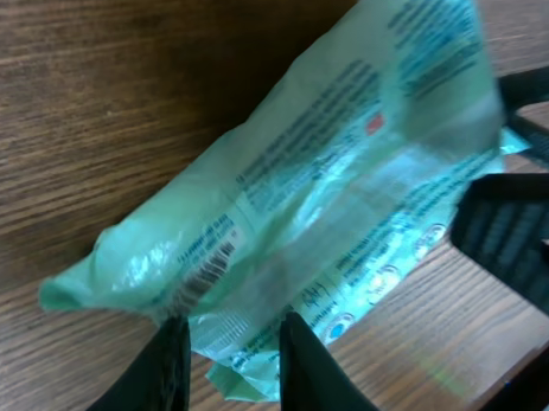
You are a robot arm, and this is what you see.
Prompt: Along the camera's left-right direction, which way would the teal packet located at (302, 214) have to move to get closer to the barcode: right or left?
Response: Left

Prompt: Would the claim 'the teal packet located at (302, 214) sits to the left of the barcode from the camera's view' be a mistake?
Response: Yes

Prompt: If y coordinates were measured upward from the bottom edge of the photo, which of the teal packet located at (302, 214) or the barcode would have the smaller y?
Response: The barcode

